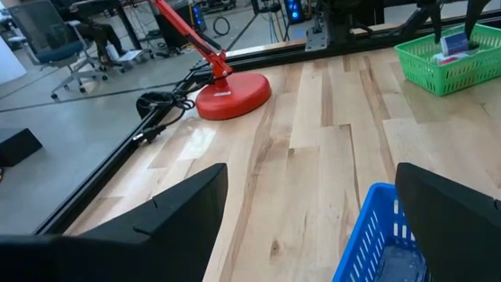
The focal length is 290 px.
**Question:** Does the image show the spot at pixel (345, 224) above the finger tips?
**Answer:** No.

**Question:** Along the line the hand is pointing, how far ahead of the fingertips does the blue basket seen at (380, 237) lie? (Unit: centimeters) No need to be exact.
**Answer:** 10 cm more.

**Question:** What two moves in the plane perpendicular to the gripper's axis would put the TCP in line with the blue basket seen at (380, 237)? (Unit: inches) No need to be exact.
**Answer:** It's 3 in right and 5 in down.

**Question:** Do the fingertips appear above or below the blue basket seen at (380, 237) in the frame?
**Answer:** In the frame, the fingertips are above the blue basket seen at (380, 237).

